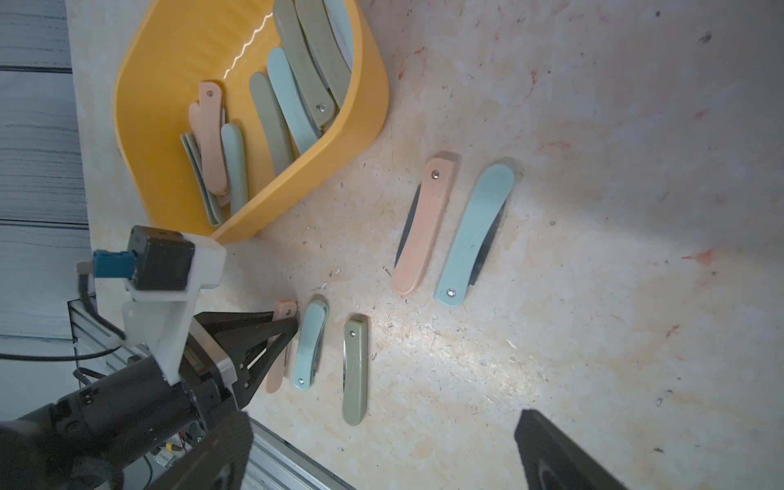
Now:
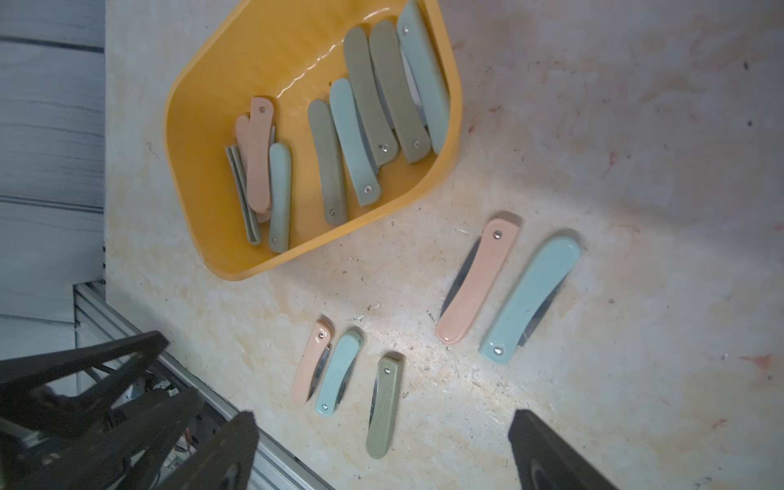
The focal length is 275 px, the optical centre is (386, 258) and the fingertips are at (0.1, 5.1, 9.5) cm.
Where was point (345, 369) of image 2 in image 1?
[315, 339]
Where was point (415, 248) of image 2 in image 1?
[365, 205]
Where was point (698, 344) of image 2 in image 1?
[640, 252]
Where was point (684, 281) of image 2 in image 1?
[619, 188]
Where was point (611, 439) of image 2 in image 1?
[571, 367]
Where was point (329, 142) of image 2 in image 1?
[272, 112]
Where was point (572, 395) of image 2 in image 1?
[529, 328]
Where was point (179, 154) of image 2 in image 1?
[132, 144]
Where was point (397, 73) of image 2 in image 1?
[325, 32]
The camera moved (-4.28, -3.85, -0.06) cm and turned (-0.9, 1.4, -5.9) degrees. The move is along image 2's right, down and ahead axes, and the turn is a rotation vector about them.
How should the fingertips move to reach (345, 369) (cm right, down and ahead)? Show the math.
Match in image 1: (315, 339)
Lens distortion: small
With the camera's turn undone = (315, 339) rotated by (0.9, -1.4, 5.9) degrees = (300, 327)
Parallax in x = 300 - 345 = -45 px
Pixels from centre = 300 - 386 = -86 px
Depth = (focal length · move right - pixels from centre · move ahead) / parallax = (275 · (-4.28) - (-86) · (-0.06)) / (-45) = (-1177 - 5.16) / (-45) = -1182.16 / (-45) = 26.3 cm
Right of the camera ≈ -4.0 cm
Down from the camera ≈ 9.9 cm
Offset = (right, down, depth) - fingertips = (-4.0, 9.9, 26.3) - (0.1, 5.1, 9.5) = (-4.1, 4.8, 16.8) cm
Between the fingers? no
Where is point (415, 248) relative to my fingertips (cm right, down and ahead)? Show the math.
Match in image 1: (365, 205)
Lens distortion: small
With the camera's turn undone = (365, 205) rotated by (0.9, -1.4, 5.9) degrees = (364, 198)
Parallax in x = 364 - 415 = -51 px
Pixels from centre = 364 - 386 = -22 px
Depth = (focal length · move right - pixels from centre · move ahead) / parallax = (275 · (-4.28) - (-22) · (-0.06)) / (-51) = (-1177 - 1.32) / (-51) = -1178.32 / (-51) = 23.1 cm
Right of the camera = (x - centre x) · depth / focal length = (415 - 386) · 23.1 / 275 = 2.4 cm
Down from the camera = (y - centre y) · depth / focal length = (248 - 258) · 23.1 / 275 = -0.8 cm
Offset = (right, down, depth) - fingertips = (2.4, -0.8, 23.1) - (0.1, 5.1, 9.5) = (2.3, -5.9, 13.6) cm
Between the fingers? no
